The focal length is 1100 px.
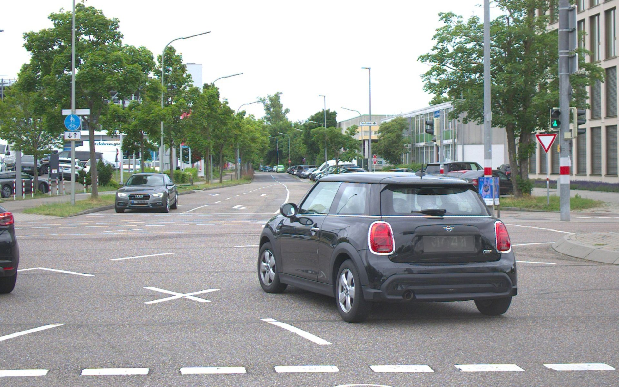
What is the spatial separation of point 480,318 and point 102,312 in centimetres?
379

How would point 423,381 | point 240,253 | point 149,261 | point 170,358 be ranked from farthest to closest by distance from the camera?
point 240,253, point 149,261, point 170,358, point 423,381

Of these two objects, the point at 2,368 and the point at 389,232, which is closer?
the point at 2,368

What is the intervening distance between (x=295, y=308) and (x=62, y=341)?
300 centimetres

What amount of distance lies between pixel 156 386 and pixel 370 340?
8.19 feet

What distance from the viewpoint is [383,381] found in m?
7.89

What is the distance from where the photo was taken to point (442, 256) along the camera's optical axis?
999 centimetres

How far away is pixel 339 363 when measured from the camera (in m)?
8.62

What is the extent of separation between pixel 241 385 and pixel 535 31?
37.9 meters

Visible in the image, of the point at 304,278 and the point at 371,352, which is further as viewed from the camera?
the point at 304,278

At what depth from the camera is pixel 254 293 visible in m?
12.9

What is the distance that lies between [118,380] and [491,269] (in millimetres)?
3801

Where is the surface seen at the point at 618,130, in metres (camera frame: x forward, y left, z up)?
(67.61, -19.01, 3.60)

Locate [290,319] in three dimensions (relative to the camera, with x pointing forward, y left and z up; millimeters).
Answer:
(10743, 165, -1256)

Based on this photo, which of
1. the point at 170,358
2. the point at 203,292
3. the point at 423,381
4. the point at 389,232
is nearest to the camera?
the point at 423,381

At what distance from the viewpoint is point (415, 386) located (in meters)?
7.74

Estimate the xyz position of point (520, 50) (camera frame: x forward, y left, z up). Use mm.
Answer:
(45110, -8713, 5633)

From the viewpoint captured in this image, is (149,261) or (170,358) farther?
(149,261)

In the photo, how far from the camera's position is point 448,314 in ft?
36.6

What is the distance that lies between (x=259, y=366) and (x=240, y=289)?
4926 millimetres

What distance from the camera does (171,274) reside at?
48.4ft

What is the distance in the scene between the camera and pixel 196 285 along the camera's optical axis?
44.7 ft

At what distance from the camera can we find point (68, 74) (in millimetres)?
42393
